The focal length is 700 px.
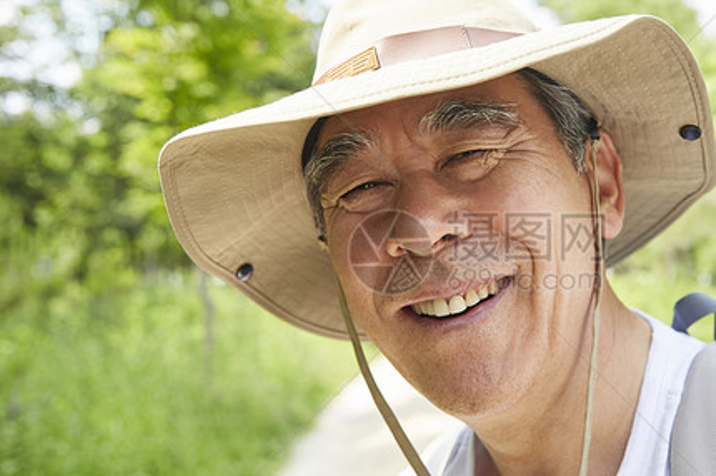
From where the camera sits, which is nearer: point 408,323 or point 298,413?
point 408,323

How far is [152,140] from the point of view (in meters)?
4.95

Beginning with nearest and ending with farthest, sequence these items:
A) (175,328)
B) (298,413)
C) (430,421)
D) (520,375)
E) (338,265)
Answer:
1. (520,375)
2. (338,265)
3. (430,421)
4. (298,413)
5. (175,328)

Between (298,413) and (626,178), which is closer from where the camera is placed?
(626,178)

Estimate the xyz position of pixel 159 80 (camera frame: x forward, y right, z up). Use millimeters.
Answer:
(4735, -1223, 995)

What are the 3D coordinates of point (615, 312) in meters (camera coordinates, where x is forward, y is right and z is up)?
(1.31, 0.51, -0.15)

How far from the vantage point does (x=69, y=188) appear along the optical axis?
9969 mm

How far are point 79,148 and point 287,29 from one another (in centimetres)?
533

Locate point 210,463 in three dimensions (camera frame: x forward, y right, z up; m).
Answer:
(5.88, -1.15, -1.83)

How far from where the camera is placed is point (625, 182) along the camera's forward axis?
5.09 ft

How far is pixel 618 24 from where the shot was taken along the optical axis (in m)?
1.08

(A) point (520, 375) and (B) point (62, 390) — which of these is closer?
(A) point (520, 375)

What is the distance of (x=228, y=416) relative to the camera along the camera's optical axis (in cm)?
679

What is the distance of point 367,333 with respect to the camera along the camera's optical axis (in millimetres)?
1464

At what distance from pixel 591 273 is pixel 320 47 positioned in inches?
30.0

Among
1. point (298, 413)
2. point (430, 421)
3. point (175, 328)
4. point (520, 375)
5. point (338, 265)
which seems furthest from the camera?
point (175, 328)

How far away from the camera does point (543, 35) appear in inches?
45.1

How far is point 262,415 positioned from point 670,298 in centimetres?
537

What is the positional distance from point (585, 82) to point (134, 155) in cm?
429

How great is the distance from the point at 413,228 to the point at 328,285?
67 centimetres

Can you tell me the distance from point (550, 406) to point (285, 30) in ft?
15.1

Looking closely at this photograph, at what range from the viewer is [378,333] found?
138 cm

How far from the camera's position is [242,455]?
6261 millimetres
